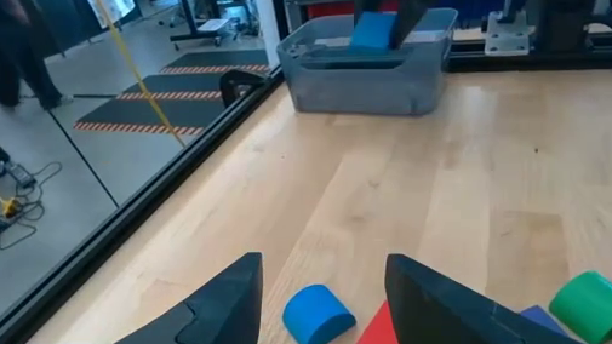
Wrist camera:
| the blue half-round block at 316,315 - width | 3.6 cm. |
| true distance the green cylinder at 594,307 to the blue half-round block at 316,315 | 15.3 cm. |
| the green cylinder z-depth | 21.2 cm. |
